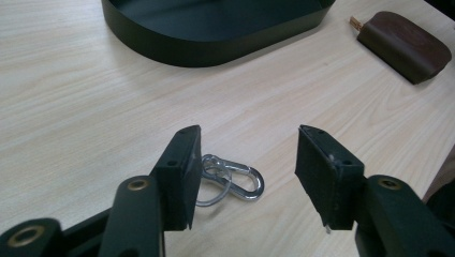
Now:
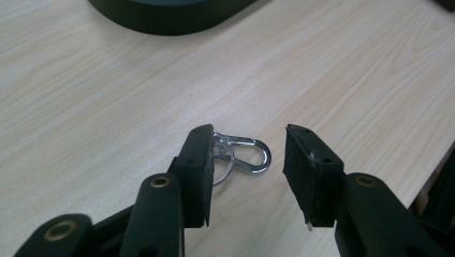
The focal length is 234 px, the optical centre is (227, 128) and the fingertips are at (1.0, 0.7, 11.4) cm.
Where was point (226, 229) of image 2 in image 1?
[215, 255]
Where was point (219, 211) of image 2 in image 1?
[208, 235]
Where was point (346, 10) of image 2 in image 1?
[331, 69]
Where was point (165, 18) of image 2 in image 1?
[178, 50]
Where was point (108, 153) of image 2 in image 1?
[103, 163]
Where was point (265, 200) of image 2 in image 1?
[256, 229]
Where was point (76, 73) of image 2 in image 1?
[85, 85]
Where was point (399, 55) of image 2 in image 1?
[376, 111]
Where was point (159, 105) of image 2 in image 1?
[160, 124]
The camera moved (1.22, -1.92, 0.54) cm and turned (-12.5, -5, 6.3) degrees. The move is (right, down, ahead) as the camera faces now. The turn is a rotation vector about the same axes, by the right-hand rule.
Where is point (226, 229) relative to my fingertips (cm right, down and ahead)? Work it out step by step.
Match in image 1: (215, 255)
Lens distortion: small
With the camera's turn undone = (215, 255) rotated by (12.5, 5, -6.3) degrees = (246, 195)
Shift in y = 195 - 229 = -34 px
Pixels from centre = 195 - 128 = 67 px
Depth = (focal length * move down - pixels from centre * move ahead) / shift = (234 * (-1.92) - 67 * 0.54) / (-34) = (-449.28 - 36.18) / (-34) = -485.46 / (-34) = 14.3 cm
Right of the camera = (x - centre x) * depth / focal length = (226 - 227) * 14.3 / 234 = -0.1 cm
Down from the camera = (y - centre y) * depth / focal length = (229 - 128) * 14.3 / 234 = 6.2 cm
From the fingertips = (right, down, depth) - fingertips = (-0.1, 6.2, 14.3) - (1.0, 0.7, 11.4) = (-1.1, 5.5, 2.9) cm
Between the fingers? no
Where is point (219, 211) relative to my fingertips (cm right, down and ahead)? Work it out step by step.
Match in image 1: (208, 235)
Lens distortion: small
With the camera's turn undone = (208, 235) rotated by (12.5, 5, -6.3) degrees = (237, 178)
Shift in y = 178 - 211 = -33 px
Pixels from centre = 178 - 128 = 50 px
Depth = (focal length * move down - pixels from centre * move ahead) / shift = (234 * (-1.92) - 50 * 0.54) / (-33) = (-449.28 - 27) / (-33) = -476.28 / (-33) = 14.4 cm
Right of the camera = (x - centre x) * depth / focal length = (219 - 227) * 14.4 / 234 = -0.5 cm
Down from the camera = (y - centre y) * depth / focal length = (211 - 128) * 14.4 / 234 = 5.1 cm
From the fingertips = (right, down, depth) - fingertips = (-0.5, 5.1, 14.4) - (1.0, 0.7, 11.4) = (-1.5, 4.4, 3.0) cm
Between the fingers? no
